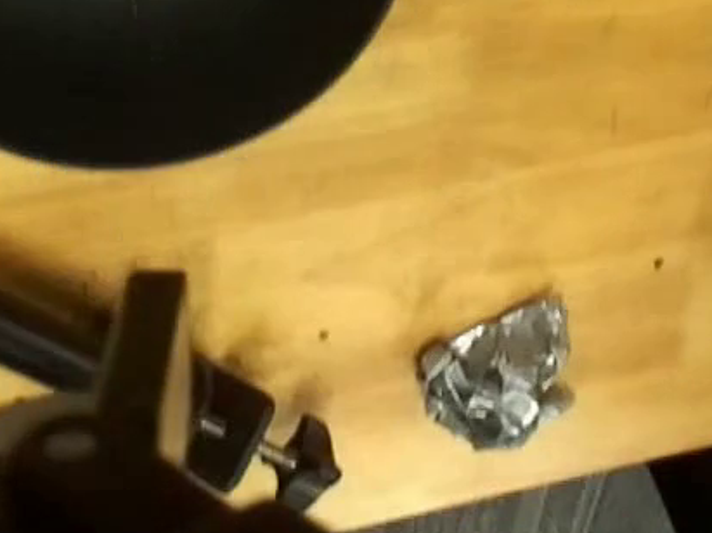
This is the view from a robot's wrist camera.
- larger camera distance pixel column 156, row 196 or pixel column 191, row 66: pixel column 156, row 196
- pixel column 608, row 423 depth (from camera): 67 cm
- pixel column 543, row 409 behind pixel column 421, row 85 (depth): 11 cm
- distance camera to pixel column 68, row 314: 54 cm
